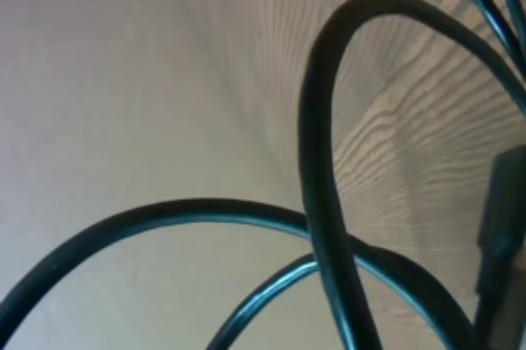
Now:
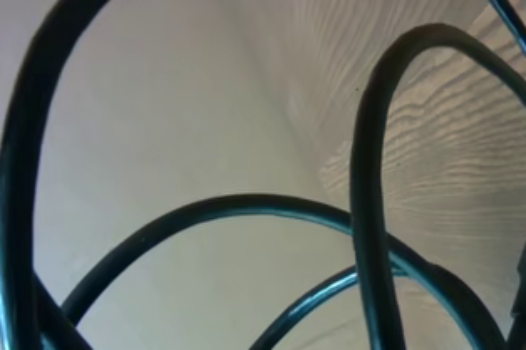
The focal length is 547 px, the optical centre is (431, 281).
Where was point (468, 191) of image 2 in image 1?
[447, 198]
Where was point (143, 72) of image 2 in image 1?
[116, 107]
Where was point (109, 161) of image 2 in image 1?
[83, 198]
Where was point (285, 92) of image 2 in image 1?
[261, 119]
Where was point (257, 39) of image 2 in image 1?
[230, 67]
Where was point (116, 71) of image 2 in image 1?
[88, 107]
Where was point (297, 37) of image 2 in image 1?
[267, 58]
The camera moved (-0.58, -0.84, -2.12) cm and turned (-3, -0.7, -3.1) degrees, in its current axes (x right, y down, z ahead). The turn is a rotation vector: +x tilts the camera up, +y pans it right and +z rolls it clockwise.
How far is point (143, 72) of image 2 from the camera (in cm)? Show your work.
Same point in image 1: (116, 107)
Lens distortion: small
With the camera's turn undone = (116, 107) rotated by (3, 0.7, 3.1) degrees = (130, 59)
Shift in x = 130 − 143 = -13 px
Pixels from centre = 130 − 431 = -301 px
Depth = (focal length × move right − pixels from centre × move ahead) / shift = (547 × (-0.58) − (-301) × (-2.12)) / (-13) = (-317.26 − 638.12) / (-13) = -955.38 / (-13) = 73.5 cm
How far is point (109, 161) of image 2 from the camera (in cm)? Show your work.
Same point in image 1: (83, 198)
Lens distortion: small
With the camera's turn undone = (83, 198) rotated by (3, 0.7, 3.1) degrees = (95, 151)
Shift in x = 95 − 109 = -14 px
Pixels from centre = 95 − 431 = -336 px
Depth = (focal length × move right − pixels from centre × move ahead) / shift = (547 × (-0.58) − (-336) × (-2.12)) / (-14) = (-317.26 − 712.32) / (-14) = -1029.58 / (-14) = 73.5 cm
